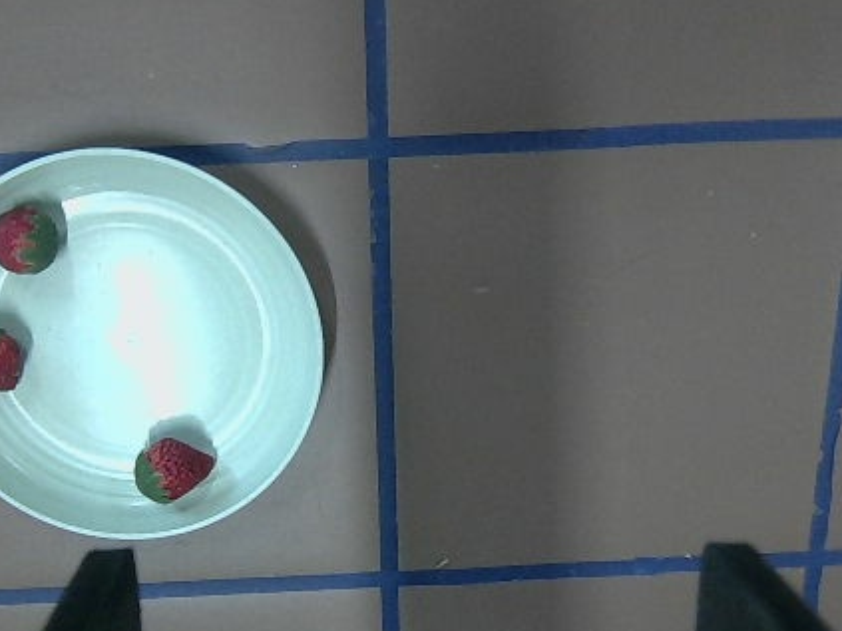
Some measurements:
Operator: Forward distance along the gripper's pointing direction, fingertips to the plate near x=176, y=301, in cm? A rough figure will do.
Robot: About 31 centimeters.
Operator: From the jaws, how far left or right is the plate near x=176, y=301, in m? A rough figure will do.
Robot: Estimate: 0.10 meters left.
